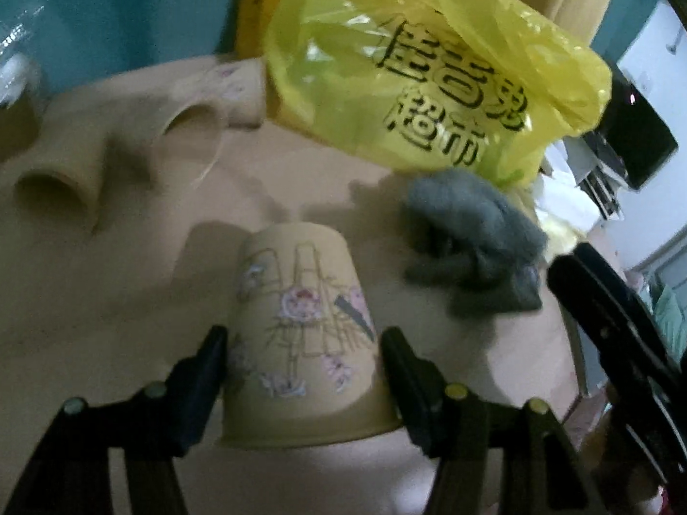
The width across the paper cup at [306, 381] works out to 5.0cm.
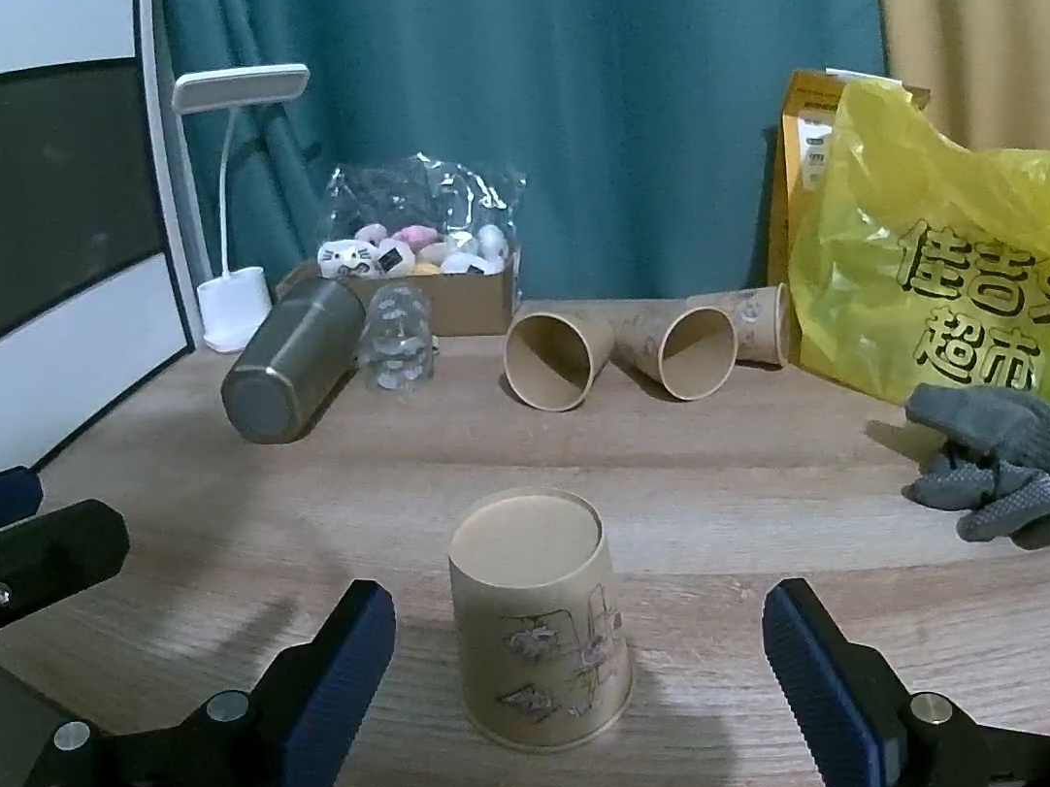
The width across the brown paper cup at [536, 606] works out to 5.4cm.
